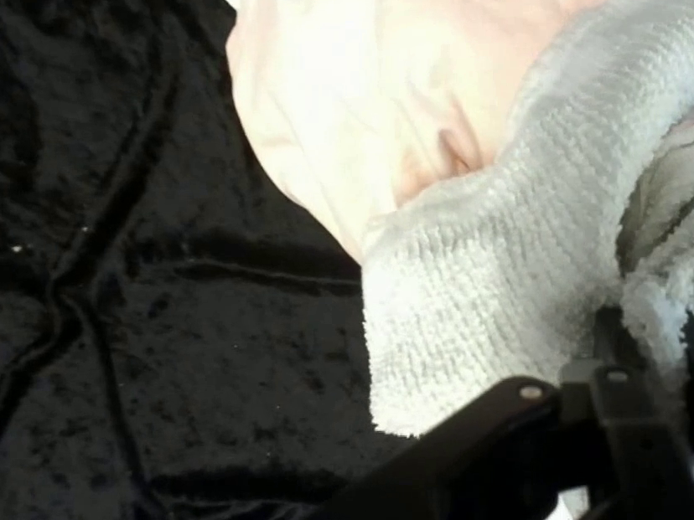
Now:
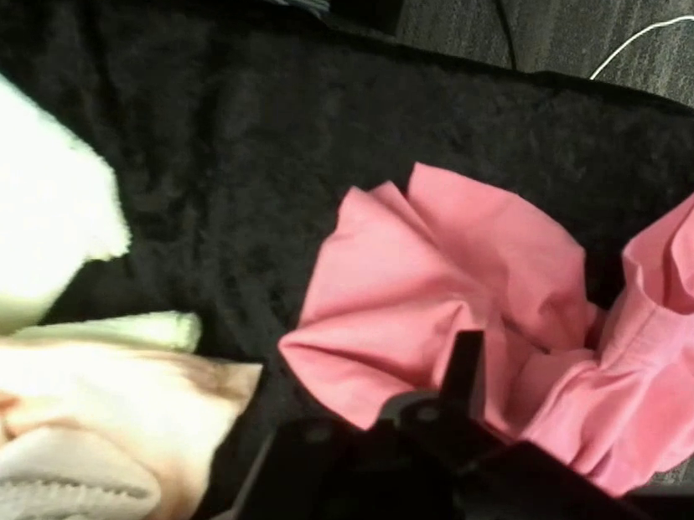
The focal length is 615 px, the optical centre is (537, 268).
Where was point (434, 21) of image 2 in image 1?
out of view
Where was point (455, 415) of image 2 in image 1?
on the gripper
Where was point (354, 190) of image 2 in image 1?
out of view
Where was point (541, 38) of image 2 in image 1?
out of view
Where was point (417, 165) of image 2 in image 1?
out of view
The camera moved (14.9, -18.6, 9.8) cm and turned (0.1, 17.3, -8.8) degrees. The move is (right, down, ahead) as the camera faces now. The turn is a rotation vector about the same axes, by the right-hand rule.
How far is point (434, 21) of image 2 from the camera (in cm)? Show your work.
Match in image 1: out of view, so can't triangulate
Estimated depth ≈ 112.0 cm
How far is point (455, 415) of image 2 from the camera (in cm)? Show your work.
Match in image 1: it moves with the camera, so can't triangulate
Estimated depth ≈ 11.6 cm
